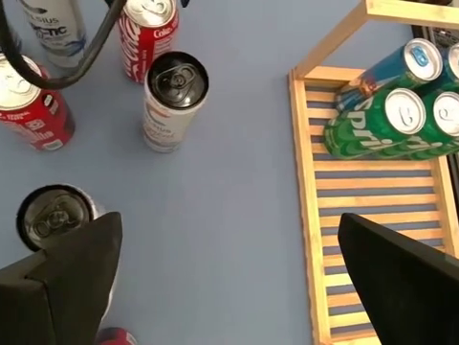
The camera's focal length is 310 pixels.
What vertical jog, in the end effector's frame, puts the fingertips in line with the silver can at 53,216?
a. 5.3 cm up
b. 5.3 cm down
b.
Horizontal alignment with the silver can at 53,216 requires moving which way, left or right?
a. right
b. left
b.
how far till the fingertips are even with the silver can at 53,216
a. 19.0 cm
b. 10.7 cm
b.
